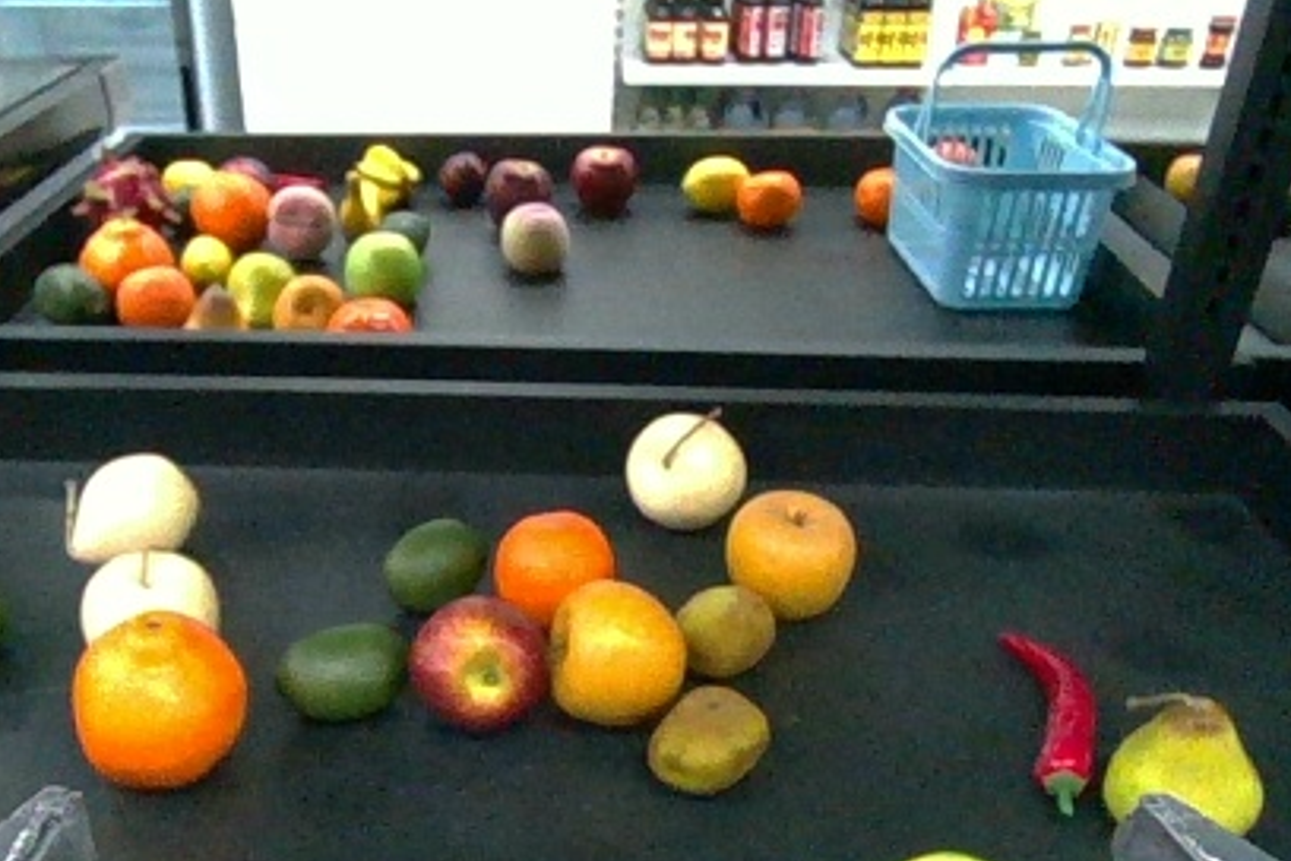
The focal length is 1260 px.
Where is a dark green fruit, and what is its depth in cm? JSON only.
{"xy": [346, 669], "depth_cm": 75.0}
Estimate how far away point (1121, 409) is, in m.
1.007
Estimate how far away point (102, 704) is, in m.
0.672
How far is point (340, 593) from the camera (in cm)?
90.2
